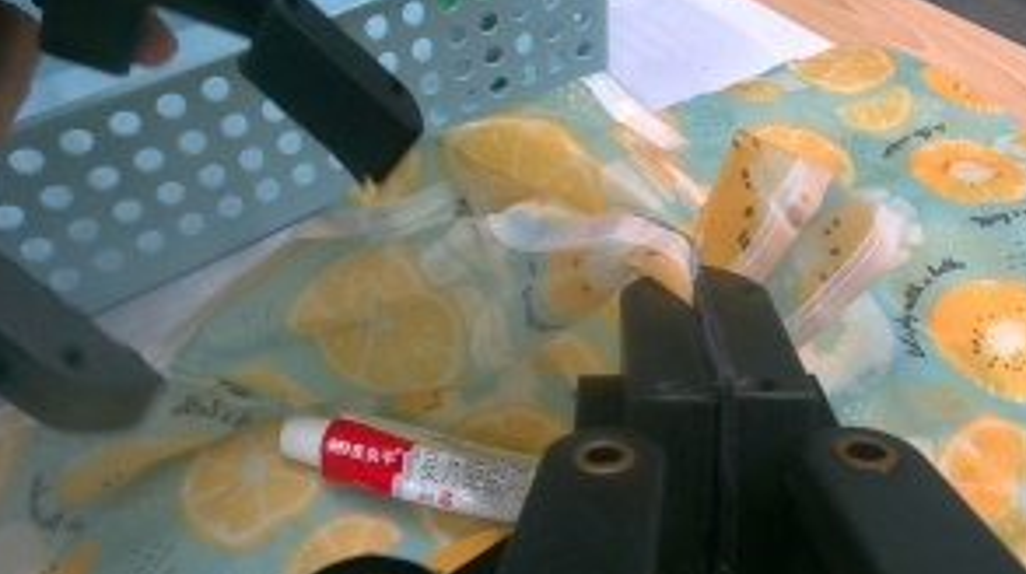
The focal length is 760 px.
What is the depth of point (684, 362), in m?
0.088
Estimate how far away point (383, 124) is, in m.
0.168
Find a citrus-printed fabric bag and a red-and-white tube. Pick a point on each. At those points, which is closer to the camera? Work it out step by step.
Citrus-printed fabric bag: pixel (999, 274), depth: about 26.2 cm
Red-and-white tube: pixel (404, 467), depth: about 21.0 cm
Depths: 21.0 < 26.2
Answer: red-and-white tube
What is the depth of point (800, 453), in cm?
7.4
